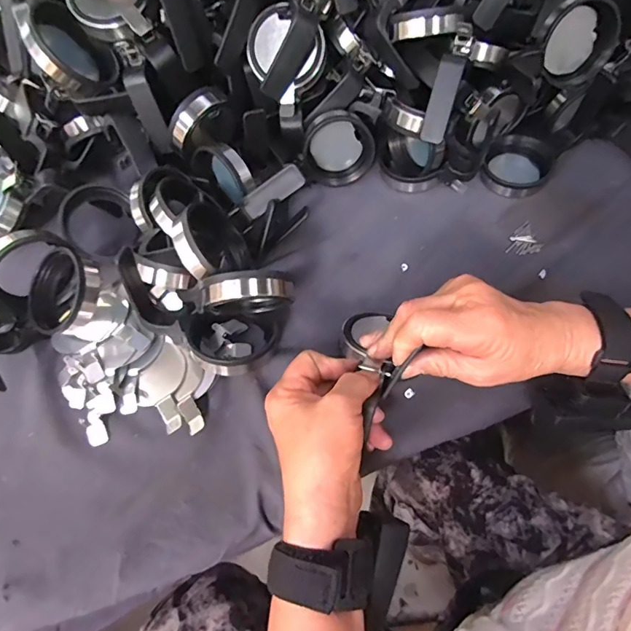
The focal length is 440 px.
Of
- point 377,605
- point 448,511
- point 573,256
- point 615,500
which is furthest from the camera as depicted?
point 615,500

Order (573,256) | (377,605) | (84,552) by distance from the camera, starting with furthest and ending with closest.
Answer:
(573,256) → (84,552) → (377,605)

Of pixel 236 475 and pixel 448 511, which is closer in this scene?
pixel 236 475

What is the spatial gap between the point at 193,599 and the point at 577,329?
1.135 ft

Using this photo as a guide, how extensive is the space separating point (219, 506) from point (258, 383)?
0.096 metres

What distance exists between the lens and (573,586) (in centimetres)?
26.2

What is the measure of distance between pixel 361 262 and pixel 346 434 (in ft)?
0.681

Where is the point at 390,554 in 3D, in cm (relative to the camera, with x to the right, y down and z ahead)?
(4.9, 15.6, 27.6)

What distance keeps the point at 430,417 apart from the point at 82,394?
282 millimetres

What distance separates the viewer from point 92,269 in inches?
14.83

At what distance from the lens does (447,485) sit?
0.380 meters

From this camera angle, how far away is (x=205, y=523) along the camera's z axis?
1.031 ft

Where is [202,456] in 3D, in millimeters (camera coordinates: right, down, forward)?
(-86, 108, 334)

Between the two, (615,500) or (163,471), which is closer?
(163,471)

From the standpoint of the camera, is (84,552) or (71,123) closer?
(84,552)

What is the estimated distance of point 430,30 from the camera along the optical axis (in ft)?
1.282

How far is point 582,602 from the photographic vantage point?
24.3 centimetres

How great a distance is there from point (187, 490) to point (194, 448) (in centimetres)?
3.0

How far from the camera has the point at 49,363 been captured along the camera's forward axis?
380 mm

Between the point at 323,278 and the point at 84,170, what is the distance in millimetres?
296

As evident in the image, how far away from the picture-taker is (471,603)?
0.384 metres

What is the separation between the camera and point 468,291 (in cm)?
27.3

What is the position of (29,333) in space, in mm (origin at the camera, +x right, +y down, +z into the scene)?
(-236, 16, 374)
